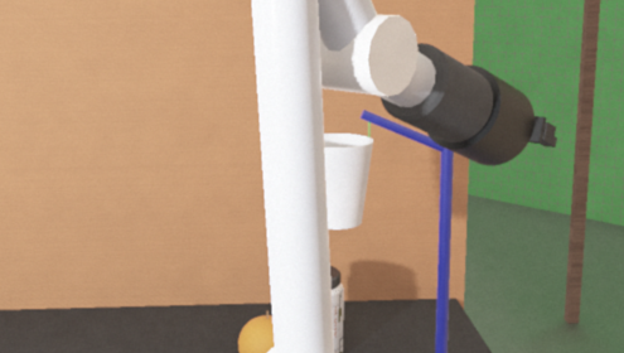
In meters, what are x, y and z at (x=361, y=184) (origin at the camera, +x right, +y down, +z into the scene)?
(0.052, 0.009, 0.936)

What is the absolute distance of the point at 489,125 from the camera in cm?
74.8

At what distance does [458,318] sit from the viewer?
1247mm

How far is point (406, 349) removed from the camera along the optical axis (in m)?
1.146

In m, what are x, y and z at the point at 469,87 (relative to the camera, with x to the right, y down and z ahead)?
(0.126, -0.072, 0.718)

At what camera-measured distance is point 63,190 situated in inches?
48.52

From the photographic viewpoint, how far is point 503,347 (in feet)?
9.423

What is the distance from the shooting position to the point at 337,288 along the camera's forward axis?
1099 millimetres

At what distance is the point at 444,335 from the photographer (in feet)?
3.319

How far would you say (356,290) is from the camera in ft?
4.279

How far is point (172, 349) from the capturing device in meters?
1.139
